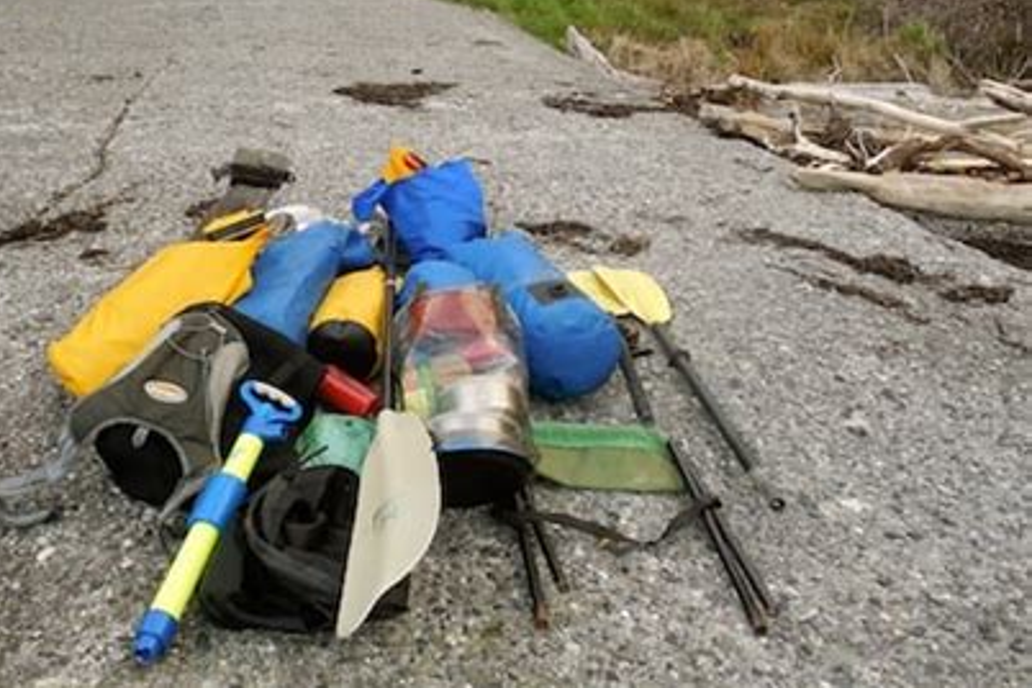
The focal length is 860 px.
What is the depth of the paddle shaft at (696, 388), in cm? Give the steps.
Endpoints: (655, 324), (753, 471)
True size ≈ 41.0 cm
Size in the image = √((753 − 655)² + (471 − 324)²) = 177 px
Depth = focal length × true size / size in the image = 860 × 41.0 / 177 = 199.2 cm
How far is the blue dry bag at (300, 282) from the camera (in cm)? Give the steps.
Endpoints: (326, 219), (271, 330)
True size ≈ 29.2 cm
Size in the image = √((326 − 271)² + (330 − 219)²) = 124 px
Depth = focal length × true size / size in the image = 860 × 29.2 / 124 = 202.5 cm
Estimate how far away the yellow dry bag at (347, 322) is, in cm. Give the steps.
Endpoints: (373, 265), (362, 379)
True size ≈ 24.9 cm
Size in the image = √((373 − 362)² + (379 − 265)²) = 115 px
Depth = focal length × true size / size in the image = 860 × 24.9 / 115 = 186.2 cm
